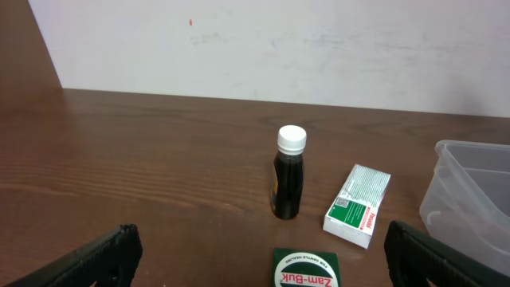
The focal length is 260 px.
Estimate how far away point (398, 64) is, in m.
0.541
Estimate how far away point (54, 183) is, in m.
0.357
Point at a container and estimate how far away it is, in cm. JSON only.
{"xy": [464, 208], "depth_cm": 25.9}
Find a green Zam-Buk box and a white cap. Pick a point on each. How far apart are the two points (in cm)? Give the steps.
Green Zam-Buk box: at (304, 268), depth: about 23.6 cm
White cap: at (291, 134), depth: about 26.6 cm
Difference in the image plane: about 12.4 cm
Depth difference = 26.6 - 23.6 = 3.0 cm
Distance = sqrt(difference in the image plane^2 + depth difference^2) = sqrt(12.4^2 + 3.0^2) = 12.8 cm
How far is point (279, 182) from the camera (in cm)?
29.0
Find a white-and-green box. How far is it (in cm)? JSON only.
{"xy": [351, 215], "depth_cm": 28.7}
